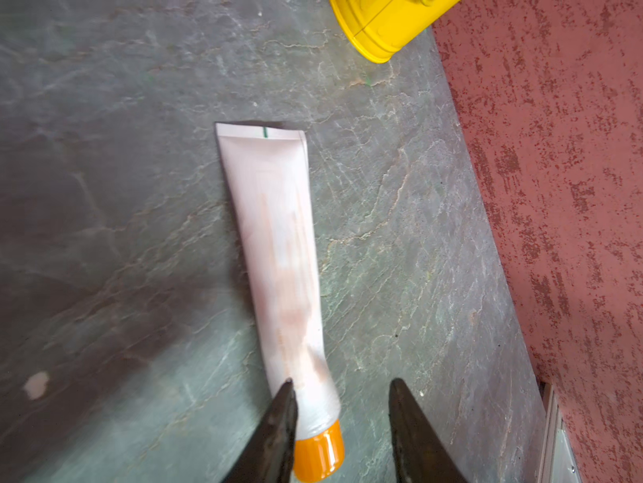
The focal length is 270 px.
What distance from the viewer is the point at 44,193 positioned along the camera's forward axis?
0.107 m

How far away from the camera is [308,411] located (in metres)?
0.123

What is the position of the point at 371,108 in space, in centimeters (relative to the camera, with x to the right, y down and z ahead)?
(4.7, -11.4, 24.3)

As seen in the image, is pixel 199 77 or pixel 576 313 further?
pixel 576 313

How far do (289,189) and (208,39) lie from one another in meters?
0.095

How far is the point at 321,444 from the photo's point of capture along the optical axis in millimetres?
123

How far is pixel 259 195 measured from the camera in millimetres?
137

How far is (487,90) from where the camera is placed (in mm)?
386

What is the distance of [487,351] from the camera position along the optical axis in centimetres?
32.2

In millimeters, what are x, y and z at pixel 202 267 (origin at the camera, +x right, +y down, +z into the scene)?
(-56, 12, 135)

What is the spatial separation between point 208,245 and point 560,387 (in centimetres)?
63.5

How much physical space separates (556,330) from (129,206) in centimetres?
59.5

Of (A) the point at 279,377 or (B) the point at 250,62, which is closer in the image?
(A) the point at 279,377

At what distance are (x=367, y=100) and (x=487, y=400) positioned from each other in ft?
1.095

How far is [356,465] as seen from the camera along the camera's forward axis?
173 millimetres

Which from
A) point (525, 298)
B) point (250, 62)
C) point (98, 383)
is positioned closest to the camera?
point (98, 383)

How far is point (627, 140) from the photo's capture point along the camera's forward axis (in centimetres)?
30.3
